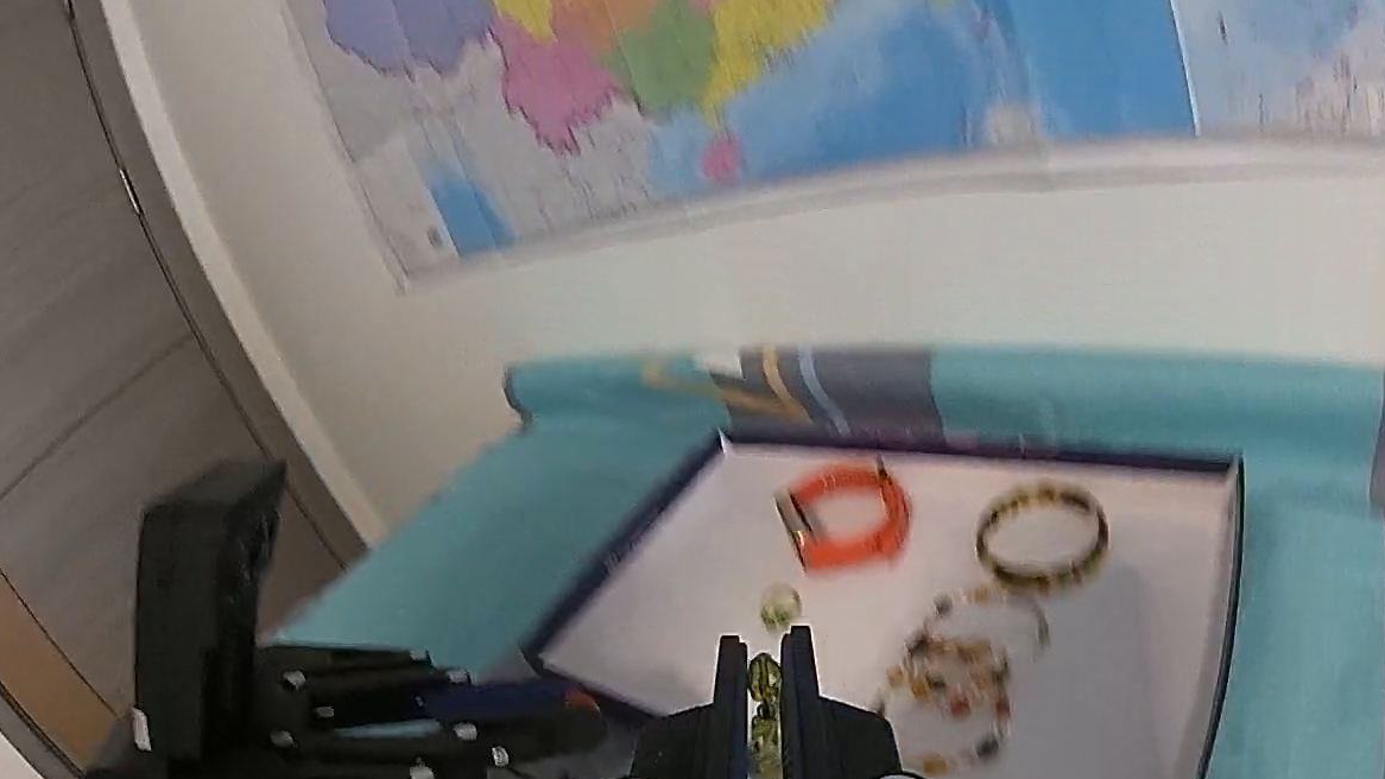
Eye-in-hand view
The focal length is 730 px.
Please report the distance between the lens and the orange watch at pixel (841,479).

0.39 m

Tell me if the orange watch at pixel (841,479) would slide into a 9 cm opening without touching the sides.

yes

